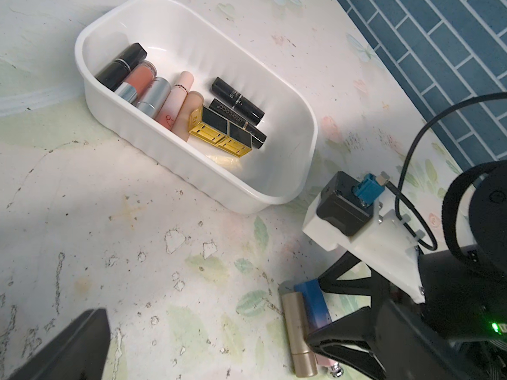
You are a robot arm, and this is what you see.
(1) Check: the white storage box at (279,175) lies to the left of the end effector?
Solution: No
(2) Quick check: fingertips to the white storage box at (279,175), along the approach axis, how far? Roughly is fine. Tell me briefly.
Solution: The white storage box at (279,175) is 23 centimeters ahead.
